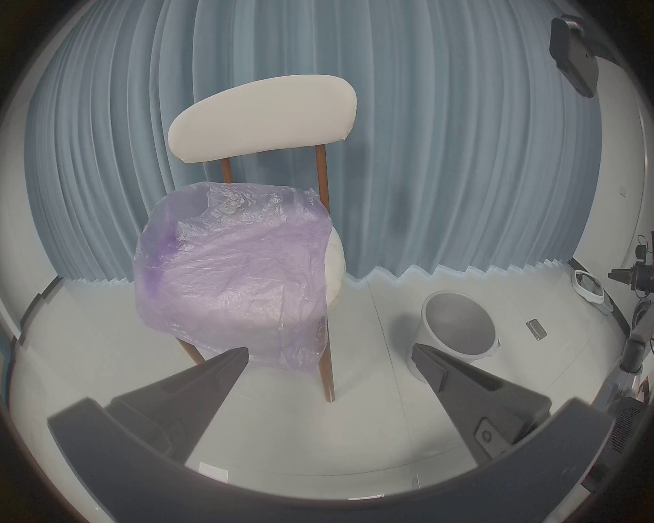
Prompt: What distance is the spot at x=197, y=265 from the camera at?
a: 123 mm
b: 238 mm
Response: b

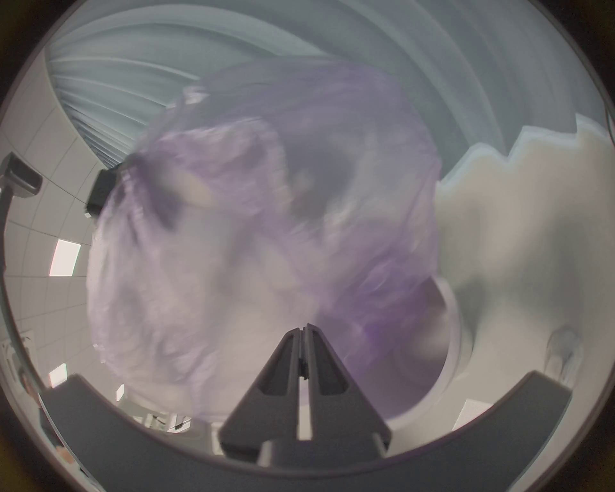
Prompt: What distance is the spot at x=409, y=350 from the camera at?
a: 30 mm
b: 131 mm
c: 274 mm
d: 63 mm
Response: c

